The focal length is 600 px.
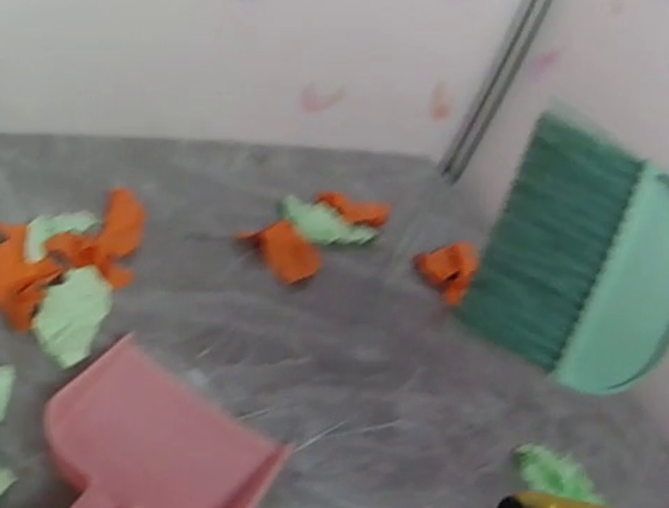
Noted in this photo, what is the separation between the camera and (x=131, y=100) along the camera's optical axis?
0.605 m

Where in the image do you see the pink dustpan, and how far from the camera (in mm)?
[158, 459], 355 mm

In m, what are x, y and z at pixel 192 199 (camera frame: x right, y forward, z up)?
(-0.142, 0.586, 0.055)

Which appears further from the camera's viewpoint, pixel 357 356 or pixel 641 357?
pixel 357 356

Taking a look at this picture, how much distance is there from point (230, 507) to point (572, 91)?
0.730 m

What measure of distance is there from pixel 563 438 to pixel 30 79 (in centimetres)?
65.0

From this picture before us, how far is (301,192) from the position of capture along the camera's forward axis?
68.6 cm

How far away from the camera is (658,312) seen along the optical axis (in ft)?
0.844

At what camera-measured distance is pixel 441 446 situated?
0.471m

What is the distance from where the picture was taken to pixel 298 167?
2.398 ft

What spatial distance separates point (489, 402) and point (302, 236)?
0.826 ft

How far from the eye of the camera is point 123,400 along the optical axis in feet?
1.232

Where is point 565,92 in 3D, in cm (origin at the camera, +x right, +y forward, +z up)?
(35.0, 80.7, 23.3)

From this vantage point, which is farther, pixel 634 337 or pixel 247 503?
pixel 247 503

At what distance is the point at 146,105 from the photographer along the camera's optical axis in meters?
0.619

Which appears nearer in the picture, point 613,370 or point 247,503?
point 613,370

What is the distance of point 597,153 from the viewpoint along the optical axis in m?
0.270
